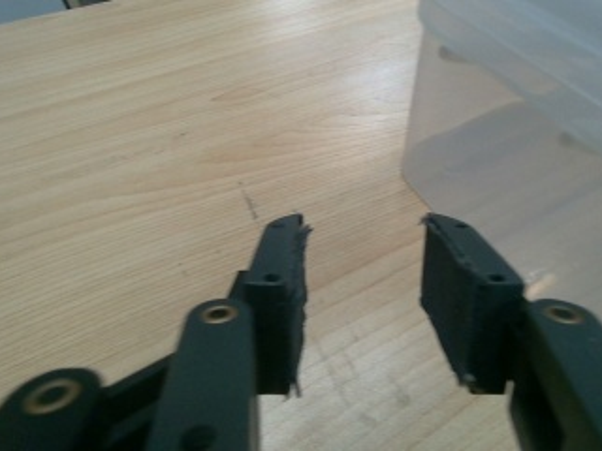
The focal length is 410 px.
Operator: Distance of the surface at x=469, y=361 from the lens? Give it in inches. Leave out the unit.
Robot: 3.0
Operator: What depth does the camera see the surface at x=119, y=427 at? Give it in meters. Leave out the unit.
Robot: 0.064
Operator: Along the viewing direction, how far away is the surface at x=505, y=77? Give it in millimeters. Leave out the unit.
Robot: 139
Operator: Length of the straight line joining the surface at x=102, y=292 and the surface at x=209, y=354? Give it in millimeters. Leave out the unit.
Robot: 156
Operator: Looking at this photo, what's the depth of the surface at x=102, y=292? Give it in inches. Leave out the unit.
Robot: 7.8
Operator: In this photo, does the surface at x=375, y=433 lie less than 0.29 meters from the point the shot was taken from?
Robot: Yes.
